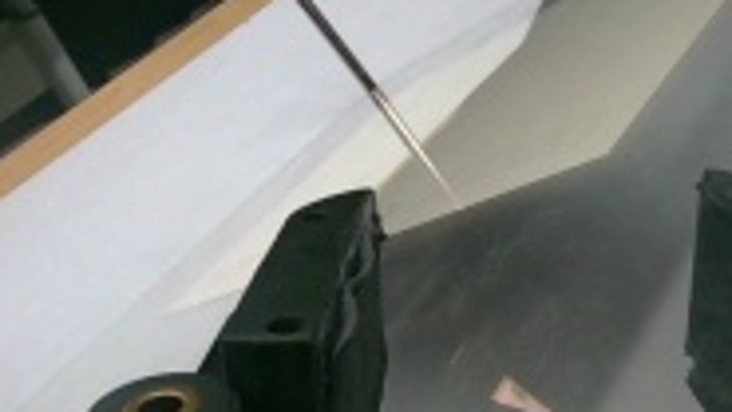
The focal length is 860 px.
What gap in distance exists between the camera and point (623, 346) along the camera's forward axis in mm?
230

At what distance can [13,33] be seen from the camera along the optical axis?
1908 millimetres

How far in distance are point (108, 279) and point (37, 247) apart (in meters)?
0.06

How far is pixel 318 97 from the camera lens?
17.26 inches

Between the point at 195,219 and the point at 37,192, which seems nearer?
the point at 195,219

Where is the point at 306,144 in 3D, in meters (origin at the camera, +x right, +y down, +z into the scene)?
(-0.025, -0.027, 0.400)

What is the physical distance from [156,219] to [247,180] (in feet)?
0.14

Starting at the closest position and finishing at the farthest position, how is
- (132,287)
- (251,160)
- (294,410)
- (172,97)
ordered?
(294,410)
(132,287)
(251,160)
(172,97)

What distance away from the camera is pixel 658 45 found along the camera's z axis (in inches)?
14.45

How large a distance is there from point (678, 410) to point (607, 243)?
75 millimetres

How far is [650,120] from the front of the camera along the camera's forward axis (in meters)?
0.32

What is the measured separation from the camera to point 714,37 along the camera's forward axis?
1.164 feet

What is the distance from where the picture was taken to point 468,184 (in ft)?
1.07

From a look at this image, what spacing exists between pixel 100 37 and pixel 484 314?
236.6 centimetres

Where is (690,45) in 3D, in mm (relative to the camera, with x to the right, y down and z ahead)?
(138, -68, 357)

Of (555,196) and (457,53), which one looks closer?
(555,196)

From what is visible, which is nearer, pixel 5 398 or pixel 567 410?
pixel 567 410

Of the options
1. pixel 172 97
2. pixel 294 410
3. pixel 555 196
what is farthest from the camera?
pixel 172 97

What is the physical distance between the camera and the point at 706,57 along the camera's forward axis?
0.34m

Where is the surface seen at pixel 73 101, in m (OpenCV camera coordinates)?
(-0.600, -0.211, 1.931)

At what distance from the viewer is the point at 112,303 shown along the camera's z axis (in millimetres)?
343
